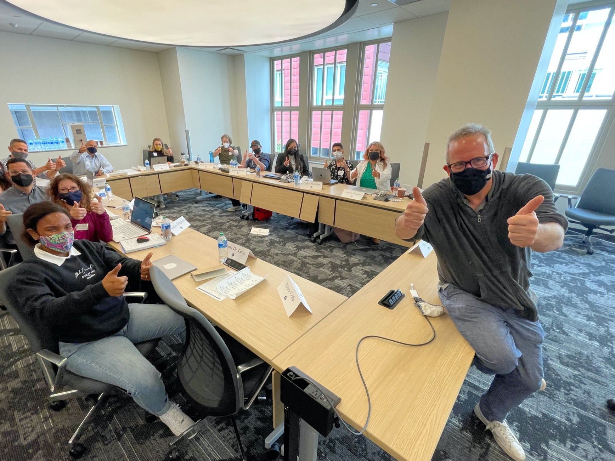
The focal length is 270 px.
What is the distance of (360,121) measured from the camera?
6571mm

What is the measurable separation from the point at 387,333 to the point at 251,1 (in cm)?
207

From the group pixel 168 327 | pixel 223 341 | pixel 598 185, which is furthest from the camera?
pixel 598 185

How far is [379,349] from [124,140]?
761 centimetres

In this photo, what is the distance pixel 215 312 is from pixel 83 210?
1.40 metres

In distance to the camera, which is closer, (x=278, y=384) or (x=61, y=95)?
(x=278, y=384)

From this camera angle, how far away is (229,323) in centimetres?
134

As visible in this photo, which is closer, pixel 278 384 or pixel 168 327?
pixel 278 384

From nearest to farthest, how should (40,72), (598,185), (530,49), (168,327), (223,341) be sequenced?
(223,341)
(168,327)
(530,49)
(598,185)
(40,72)

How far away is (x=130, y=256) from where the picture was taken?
195 centimetres

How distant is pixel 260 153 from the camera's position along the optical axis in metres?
5.44

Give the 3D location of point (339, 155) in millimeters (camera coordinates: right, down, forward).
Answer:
(447, -1085, 4194)

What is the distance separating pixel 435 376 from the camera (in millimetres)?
1091

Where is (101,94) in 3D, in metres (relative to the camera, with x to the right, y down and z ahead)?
(-4.60, -3.00, 5.89)

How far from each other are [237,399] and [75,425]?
1196mm

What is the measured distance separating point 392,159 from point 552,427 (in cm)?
481

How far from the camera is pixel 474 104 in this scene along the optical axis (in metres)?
3.54

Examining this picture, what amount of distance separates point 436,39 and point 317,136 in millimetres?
3323

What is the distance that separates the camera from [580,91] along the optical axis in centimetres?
450

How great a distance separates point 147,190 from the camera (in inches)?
192

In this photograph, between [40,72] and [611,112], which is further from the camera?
[40,72]

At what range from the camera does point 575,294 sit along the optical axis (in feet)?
9.86

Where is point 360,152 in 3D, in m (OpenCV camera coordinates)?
(1.23, -1.85, 6.90)
